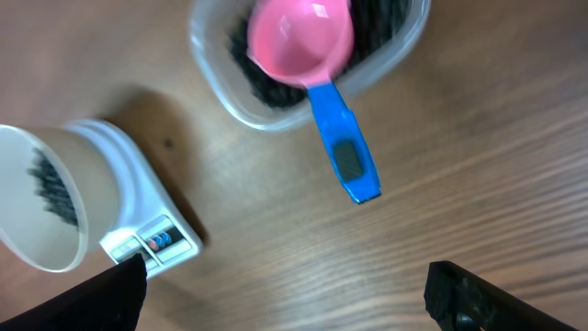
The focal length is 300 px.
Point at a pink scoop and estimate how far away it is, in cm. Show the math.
Location: (300, 28)
Edge pixels: (250, 43), (352, 43)
Span in the image = 352 - 250 = 102 px
Real span ≈ 7.5 cm
Distance from the camera = focal length * real span / span in the image = 300 * 7.5 / 102 = 22.1 cm
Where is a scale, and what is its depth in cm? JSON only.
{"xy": [152, 233], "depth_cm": 38.0}
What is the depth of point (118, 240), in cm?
40.5
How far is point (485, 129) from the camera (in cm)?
24.2
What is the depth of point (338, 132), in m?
0.19
